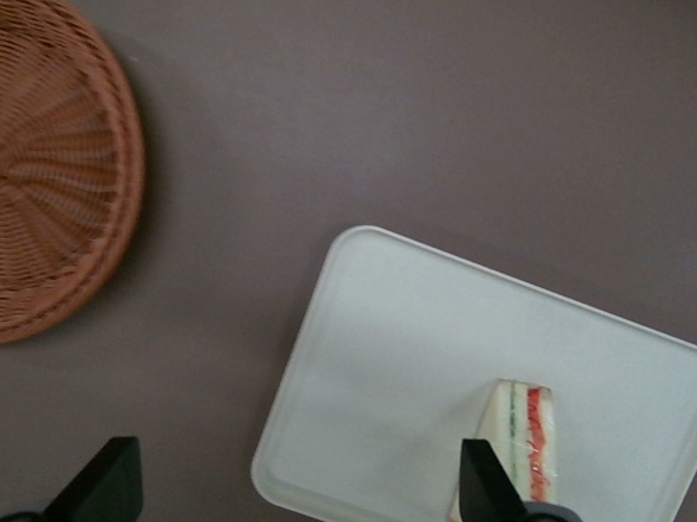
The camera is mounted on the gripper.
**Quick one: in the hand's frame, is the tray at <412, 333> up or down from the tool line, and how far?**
Down 54 mm

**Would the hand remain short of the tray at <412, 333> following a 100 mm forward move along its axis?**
Yep

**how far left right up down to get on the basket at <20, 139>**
Left 255 mm, then up 113 mm

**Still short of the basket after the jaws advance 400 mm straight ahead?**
Nope

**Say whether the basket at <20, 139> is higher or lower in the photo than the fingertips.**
Higher

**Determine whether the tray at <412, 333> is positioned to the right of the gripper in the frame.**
Yep

